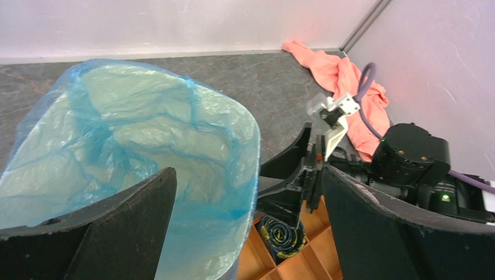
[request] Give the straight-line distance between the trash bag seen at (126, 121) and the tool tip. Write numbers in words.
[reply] one hundred eighty-five millimetres
